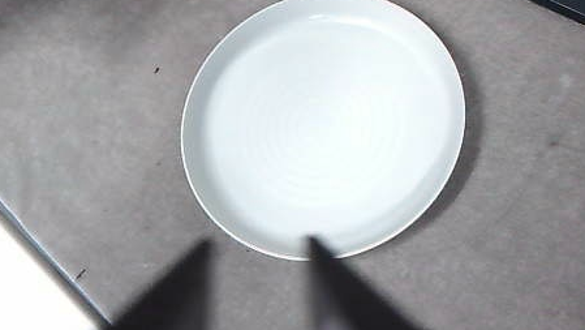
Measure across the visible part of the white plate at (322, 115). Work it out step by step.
Actual size ≈ 18.3 cm
Edge pixels: (182, 136), (464, 113)
Size in the image = √((464 − 182)² + (136 − 113)²) = 283 px
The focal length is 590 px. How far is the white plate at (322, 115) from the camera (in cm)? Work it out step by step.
Distance from the camera = focal length × actual size ÷ size in the image = 590 × 18.3 ÷ 283 = 38.2 cm
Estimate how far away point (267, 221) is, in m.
0.37
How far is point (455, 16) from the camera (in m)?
0.39
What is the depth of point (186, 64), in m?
0.45
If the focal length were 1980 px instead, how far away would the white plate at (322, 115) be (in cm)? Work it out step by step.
Distance from the camera = focal length × actual size ÷ size in the image = 1980 × 18.3 ÷ 283 = 128.0 cm
